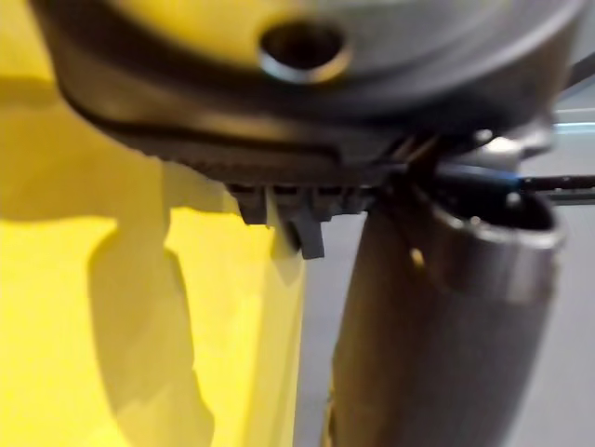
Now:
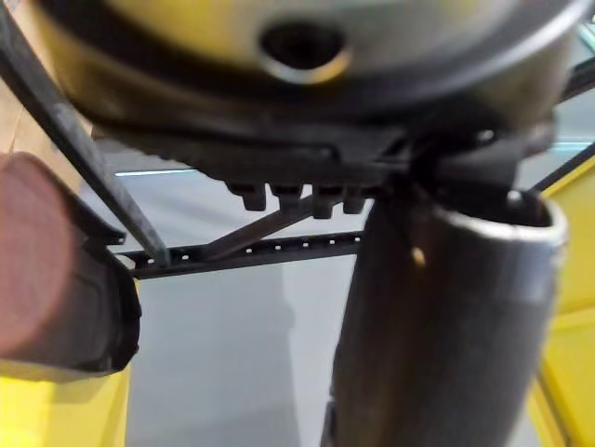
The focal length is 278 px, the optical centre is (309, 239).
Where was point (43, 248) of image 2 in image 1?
hidden
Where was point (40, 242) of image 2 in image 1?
hidden
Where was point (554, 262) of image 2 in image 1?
on the gripper
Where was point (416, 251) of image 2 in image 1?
on the gripper
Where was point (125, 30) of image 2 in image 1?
on the gripper
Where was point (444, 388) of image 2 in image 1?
on the gripper
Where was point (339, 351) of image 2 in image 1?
on the gripper
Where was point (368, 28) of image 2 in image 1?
on the gripper
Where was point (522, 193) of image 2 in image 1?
on the gripper
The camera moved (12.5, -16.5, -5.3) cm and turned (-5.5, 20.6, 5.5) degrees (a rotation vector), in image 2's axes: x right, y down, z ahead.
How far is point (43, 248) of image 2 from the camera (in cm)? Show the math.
Same point in image 1: hidden, so can't triangulate
Estimated depth ≈ 27.1 cm
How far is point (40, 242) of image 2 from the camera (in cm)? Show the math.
Same point in image 1: hidden, so can't triangulate
Estimated depth ≈ 26.8 cm
